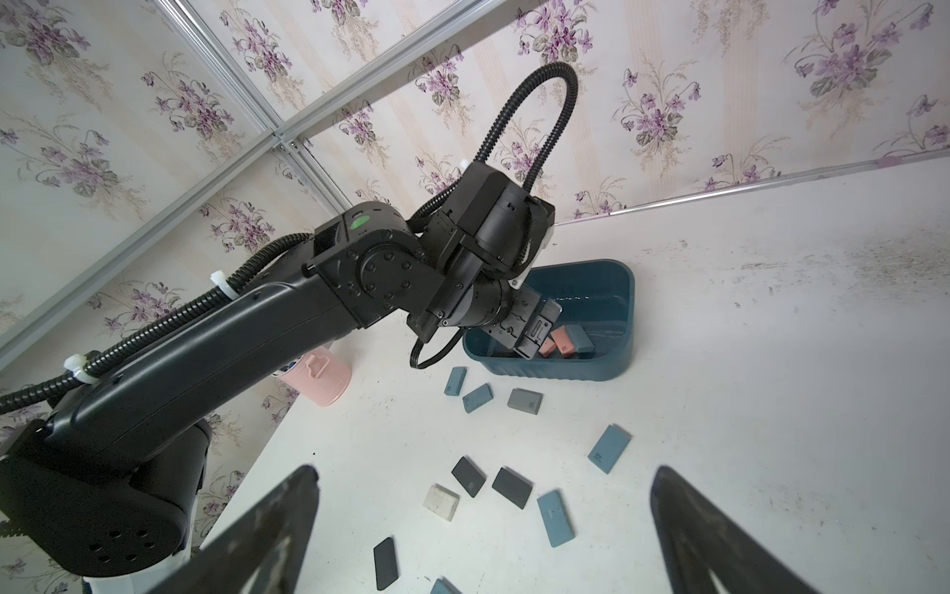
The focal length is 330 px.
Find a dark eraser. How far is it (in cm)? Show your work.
Position in the image: (509, 483)
Edges: (496, 477), (528, 498)
Size in the image = √((528 - 496)² + (498 - 477)²) = 38 px
True size ≈ 4.4 cm
Depth = focal length × true size / size in the image = 330 × 4.4 / 38 = 38.2 cm
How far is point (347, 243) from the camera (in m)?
0.215
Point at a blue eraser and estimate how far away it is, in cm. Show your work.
Position in the image: (615, 438)
Edges: (597, 466), (621, 429)
Size in the image = √((621 - 597)² + (466 - 429)²) = 44 px
True size ≈ 4.7 cm
Depth = focal length × true size / size in the image = 330 × 4.7 / 44 = 35.2 cm
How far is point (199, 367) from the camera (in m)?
0.207
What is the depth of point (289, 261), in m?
0.237
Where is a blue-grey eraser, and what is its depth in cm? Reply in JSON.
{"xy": [480, 394], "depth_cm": 50.5}
